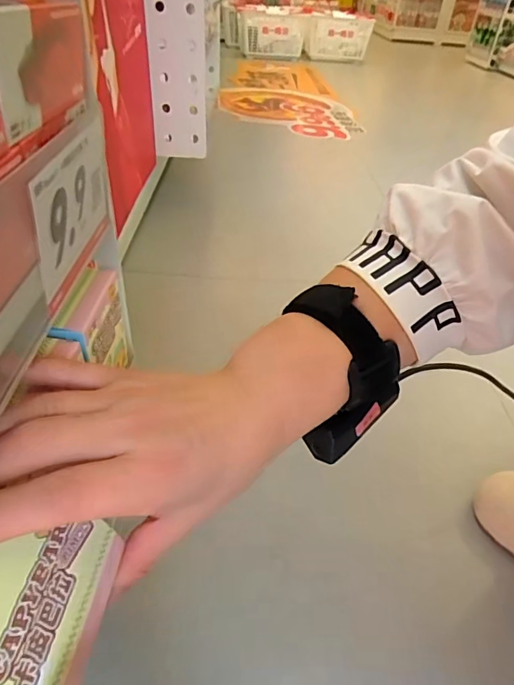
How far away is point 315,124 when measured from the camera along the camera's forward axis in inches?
66.51

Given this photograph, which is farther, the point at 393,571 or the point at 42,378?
the point at 393,571

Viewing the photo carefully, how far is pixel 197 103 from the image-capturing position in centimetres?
83.7

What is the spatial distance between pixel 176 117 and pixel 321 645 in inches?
32.83

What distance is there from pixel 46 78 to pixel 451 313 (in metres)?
0.22

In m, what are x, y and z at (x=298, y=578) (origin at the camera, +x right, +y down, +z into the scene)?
(0.037, 0.213, 0.411)

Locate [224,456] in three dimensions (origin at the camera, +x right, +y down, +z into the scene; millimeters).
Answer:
(-14, 51, 203)

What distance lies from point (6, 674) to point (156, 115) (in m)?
0.86

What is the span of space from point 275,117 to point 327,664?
5.897 ft

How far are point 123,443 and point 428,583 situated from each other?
362mm

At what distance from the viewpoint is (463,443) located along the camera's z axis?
520 mm

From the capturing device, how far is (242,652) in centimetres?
36.1

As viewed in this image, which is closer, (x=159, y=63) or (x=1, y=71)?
(x=1, y=71)

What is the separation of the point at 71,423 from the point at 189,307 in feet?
1.96

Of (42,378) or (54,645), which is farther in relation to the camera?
(42,378)

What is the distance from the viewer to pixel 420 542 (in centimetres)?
44.1

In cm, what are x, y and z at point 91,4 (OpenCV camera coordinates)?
(-18.0, -36.8, 49.5)

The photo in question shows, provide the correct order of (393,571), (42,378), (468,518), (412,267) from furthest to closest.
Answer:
(468,518)
(393,571)
(412,267)
(42,378)

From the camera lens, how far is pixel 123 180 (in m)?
0.68

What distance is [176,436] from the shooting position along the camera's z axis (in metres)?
0.19

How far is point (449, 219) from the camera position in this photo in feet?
0.77

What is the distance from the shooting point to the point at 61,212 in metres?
0.19

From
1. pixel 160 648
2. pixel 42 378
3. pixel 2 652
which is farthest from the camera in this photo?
pixel 160 648
